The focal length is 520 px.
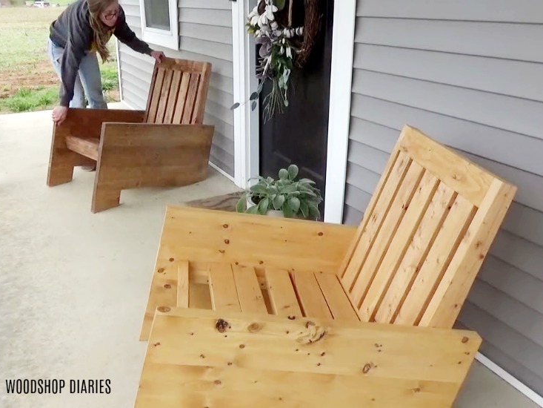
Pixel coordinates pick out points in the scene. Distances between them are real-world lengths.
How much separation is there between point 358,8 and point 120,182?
5.88 feet

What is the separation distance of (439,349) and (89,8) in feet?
9.52

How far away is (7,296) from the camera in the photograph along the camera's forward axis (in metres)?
2.27

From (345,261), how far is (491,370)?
0.65m

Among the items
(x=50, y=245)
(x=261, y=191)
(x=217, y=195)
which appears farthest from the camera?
(x=217, y=195)

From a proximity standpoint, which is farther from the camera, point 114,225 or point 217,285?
point 114,225

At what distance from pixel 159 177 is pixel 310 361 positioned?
2.36m

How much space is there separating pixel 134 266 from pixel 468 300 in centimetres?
152

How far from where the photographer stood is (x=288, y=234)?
179cm

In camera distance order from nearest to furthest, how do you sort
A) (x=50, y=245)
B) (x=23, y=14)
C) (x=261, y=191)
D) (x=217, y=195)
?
(x=261, y=191) < (x=50, y=245) < (x=217, y=195) < (x=23, y=14)

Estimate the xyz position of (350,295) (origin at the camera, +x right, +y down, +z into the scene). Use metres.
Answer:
(0.26, 0.30, 1.72)

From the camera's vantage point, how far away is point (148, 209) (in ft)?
10.6

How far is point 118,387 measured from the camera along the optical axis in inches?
68.4

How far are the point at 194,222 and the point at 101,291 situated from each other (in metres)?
0.82

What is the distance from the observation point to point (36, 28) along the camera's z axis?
7.82 meters

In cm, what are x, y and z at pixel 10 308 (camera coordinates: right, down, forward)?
(-108, 43, 218)

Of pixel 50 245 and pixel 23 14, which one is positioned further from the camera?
pixel 23 14

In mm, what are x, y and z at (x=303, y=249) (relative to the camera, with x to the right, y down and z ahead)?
(111, 159, 1820)

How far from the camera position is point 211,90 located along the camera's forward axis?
12.4ft

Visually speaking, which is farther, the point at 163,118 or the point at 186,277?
the point at 163,118

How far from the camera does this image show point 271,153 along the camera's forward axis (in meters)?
3.31

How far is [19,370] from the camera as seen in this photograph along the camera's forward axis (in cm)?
181

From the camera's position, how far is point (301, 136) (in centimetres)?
292
